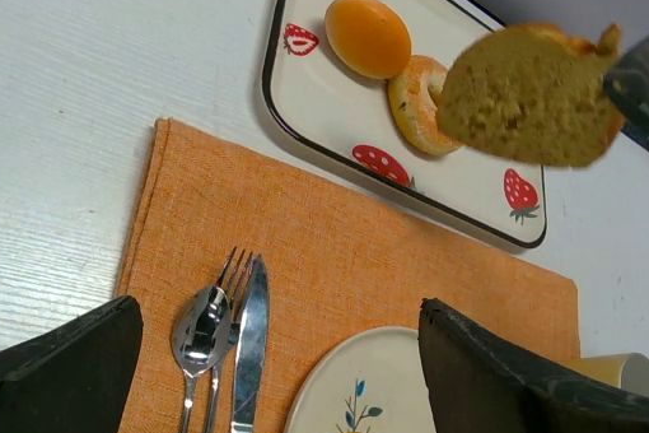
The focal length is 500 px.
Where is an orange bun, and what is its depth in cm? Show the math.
Position in the image: (369, 37)
Edge pixels: (333, 2), (402, 70)
Apparent size = √((402 - 333)² + (70 - 2)²) = 97 px
Real size ≈ 8.3 cm
Depth = focal length × real size / apparent size = 500 × 8.3 / 97 = 42.8 cm
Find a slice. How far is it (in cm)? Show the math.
Position in the image: (522, 98)
Edge pixels: (529, 161), (531, 24)
Apparent size = √((531 - 529)² + (161 - 24)²) = 137 px
Real size ≈ 9.0 cm
Depth = focal length × real size / apparent size = 500 × 9.0 / 137 = 32.8 cm
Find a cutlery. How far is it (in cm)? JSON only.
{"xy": [252, 319], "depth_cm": 33.4}
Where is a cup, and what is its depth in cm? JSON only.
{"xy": [631, 372], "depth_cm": 40.8}
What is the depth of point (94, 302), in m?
0.288
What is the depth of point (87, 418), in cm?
11.0
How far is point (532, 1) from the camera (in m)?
0.630
